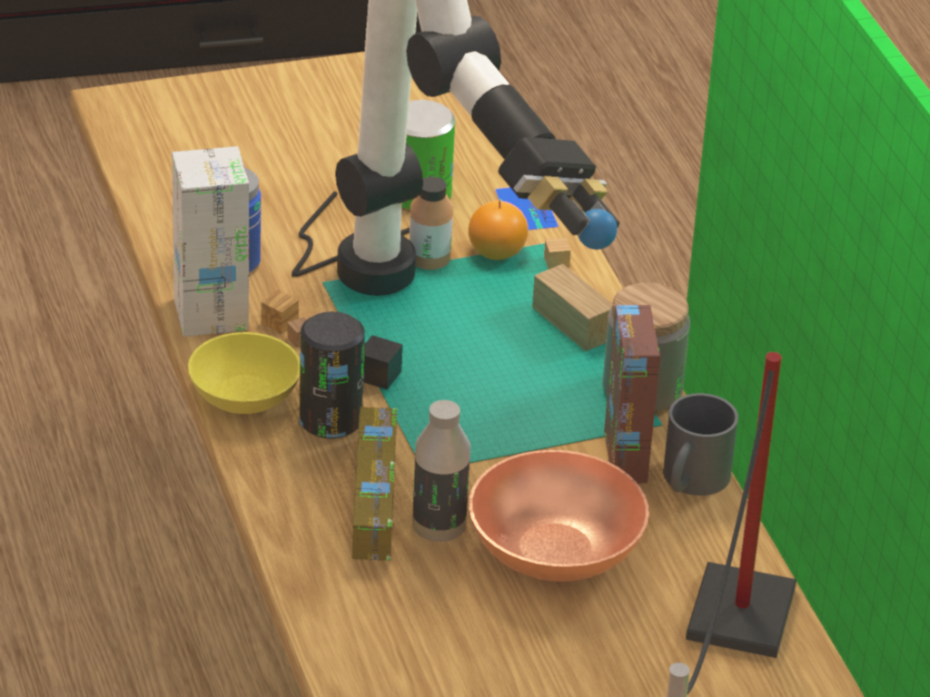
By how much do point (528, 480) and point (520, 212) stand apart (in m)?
0.439

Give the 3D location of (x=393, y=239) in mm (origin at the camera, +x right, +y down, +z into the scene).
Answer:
(-78, -120, 3514)

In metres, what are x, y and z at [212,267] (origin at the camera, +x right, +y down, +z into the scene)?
(-0.268, -0.086, 3.413)

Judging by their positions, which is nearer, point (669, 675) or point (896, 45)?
point (669, 675)

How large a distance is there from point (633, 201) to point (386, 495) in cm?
178.2

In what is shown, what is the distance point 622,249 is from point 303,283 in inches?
52.18

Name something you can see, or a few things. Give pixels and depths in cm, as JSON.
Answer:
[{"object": "bottle", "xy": [441, 476], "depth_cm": 315.9}]

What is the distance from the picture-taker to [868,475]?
382.7cm

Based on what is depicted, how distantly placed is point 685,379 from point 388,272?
38.76 inches

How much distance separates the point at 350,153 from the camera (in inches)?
147.87

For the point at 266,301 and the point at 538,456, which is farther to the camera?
the point at 266,301

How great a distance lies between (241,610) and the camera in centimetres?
413.1

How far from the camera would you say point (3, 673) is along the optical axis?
4018mm

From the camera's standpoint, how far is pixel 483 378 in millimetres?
3422

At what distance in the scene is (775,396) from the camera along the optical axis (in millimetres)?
2971

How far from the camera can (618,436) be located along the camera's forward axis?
128.10 inches

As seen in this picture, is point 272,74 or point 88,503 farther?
point 88,503

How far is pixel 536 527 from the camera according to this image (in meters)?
3.228
